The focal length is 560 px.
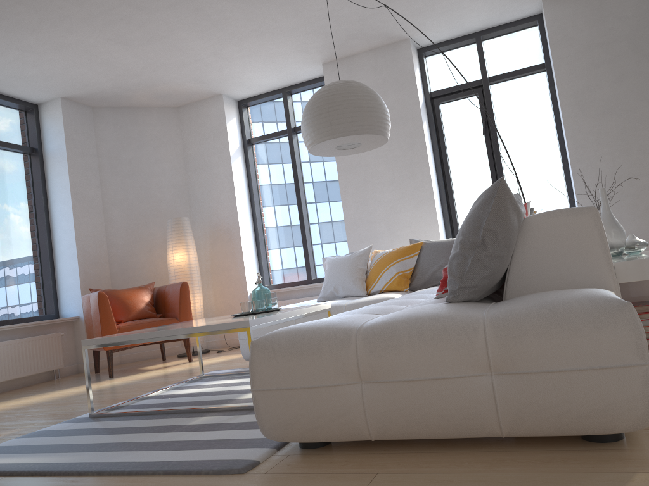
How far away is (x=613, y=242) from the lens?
3126 millimetres

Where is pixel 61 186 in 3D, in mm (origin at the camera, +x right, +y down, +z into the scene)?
(-2860, -611, 6118)

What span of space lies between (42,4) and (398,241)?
3.79m

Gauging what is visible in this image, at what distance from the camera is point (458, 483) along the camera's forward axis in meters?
1.48

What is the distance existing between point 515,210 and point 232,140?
17.0 ft

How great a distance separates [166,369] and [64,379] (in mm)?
1177

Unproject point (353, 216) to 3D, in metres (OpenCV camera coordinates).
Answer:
(0.32, -0.29, 6.06)

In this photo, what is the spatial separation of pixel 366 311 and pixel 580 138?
12.4 feet

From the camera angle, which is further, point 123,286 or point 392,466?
point 123,286

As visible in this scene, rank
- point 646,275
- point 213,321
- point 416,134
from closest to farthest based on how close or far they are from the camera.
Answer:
point 646,275, point 213,321, point 416,134

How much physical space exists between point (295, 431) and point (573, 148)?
174 inches

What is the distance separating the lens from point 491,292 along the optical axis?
221 cm

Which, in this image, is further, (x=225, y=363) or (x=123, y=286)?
(x=123, y=286)

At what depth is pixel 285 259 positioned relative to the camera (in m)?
6.88

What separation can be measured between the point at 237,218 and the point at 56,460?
4492 millimetres

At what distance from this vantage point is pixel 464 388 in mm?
1693

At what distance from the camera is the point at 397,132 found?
5.90 metres

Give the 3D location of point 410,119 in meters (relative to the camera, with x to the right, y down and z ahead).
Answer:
(0.89, -1.29, 5.85)

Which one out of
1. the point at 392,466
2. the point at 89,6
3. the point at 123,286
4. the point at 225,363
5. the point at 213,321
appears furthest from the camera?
the point at 123,286

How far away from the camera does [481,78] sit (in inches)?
233

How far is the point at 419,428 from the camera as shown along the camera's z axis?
1756 mm

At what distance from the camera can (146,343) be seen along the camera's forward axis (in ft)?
17.3

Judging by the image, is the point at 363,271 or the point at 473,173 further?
the point at 473,173
